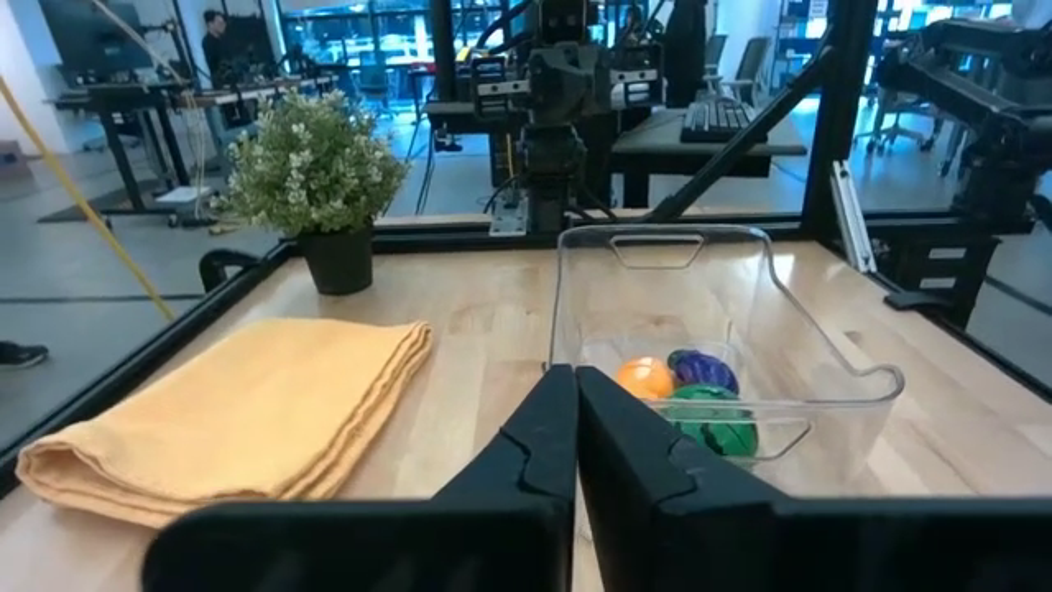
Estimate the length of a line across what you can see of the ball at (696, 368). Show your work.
Actual size ≈ 4.6 cm
Edge pixels: (669, 365), (734, 374)
Size in the image = √((734 - 669)² + (374 - 365)²) = 66 px
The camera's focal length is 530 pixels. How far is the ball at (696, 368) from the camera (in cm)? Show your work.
Depth = focal length × actual size / size in the image = 530 × 4.6 / 66 = 36.9 cm
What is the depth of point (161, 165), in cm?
366.1
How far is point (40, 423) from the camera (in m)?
0.379
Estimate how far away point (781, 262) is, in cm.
64.2
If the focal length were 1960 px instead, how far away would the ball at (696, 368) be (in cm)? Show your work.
Depth = focal length × actual size / size in the image = 1960 × 4.6 / 66 = 136.6 cm
